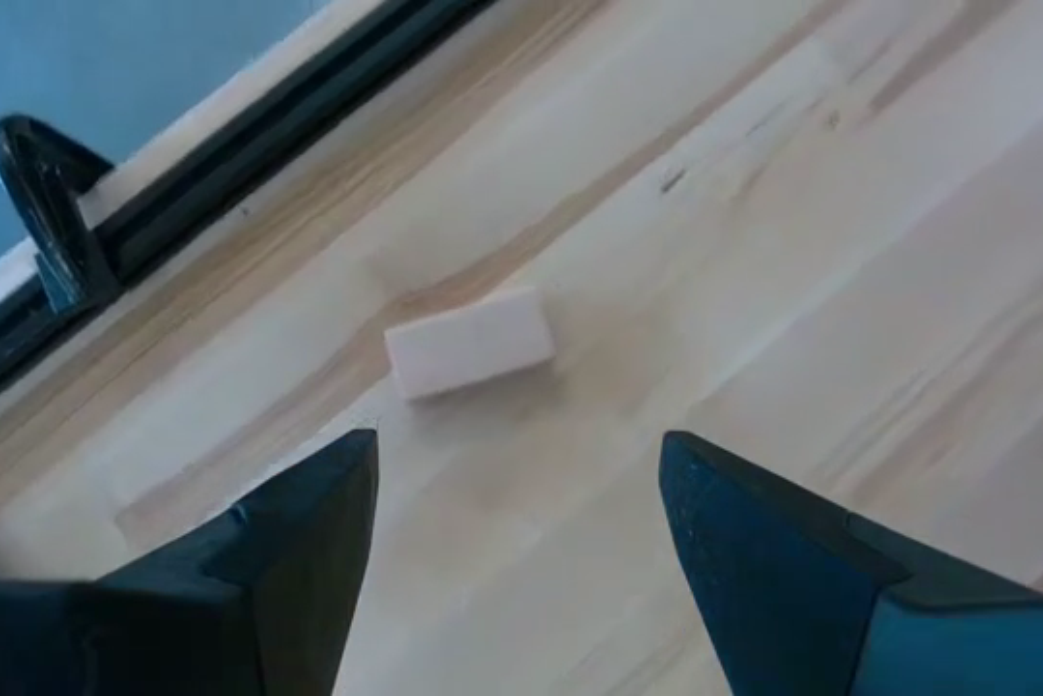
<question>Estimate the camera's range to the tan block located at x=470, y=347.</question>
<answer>It's 24.0 centimeters away.</answer>
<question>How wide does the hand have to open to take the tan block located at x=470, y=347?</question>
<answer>Approximately 3.0 centimeters.</answer>
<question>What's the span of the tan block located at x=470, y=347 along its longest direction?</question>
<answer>close to 6.2 centimeters</answer>
